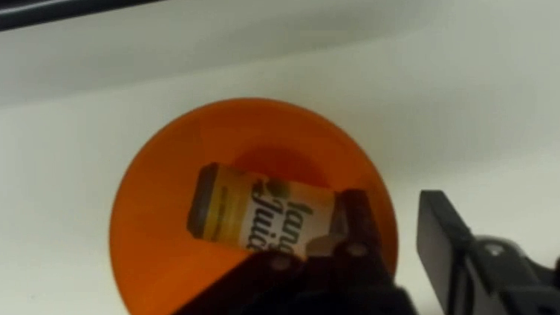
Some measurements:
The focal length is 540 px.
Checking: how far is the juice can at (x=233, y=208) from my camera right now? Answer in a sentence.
From the lens, the juice can at (x=233, y=208) is about 0.156 m away.

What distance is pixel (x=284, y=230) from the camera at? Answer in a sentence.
Pixel (x=284, y=230) lies at roughly 0.156 m from the camera.

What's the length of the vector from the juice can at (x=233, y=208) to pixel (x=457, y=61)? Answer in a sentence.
From the juice can at (x=233, y=208) to pixel (x=457, y=61) it is 0.115 m.

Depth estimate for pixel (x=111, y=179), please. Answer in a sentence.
The image puts pixel (x=111, y=179) at a depth of 0.230 m.

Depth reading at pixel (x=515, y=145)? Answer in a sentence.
The range from the camera to pixel (x=515, y=145) is 0.215 m.

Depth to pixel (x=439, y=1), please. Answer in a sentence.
From where the picture was taken, pixel (x=439, y=1) is about 0.214 m away.

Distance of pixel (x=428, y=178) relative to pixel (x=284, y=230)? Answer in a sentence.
The real-world distance between pixel (x=284, y=230) and pixel (x=428, y=178) is approximately 0.087 m.

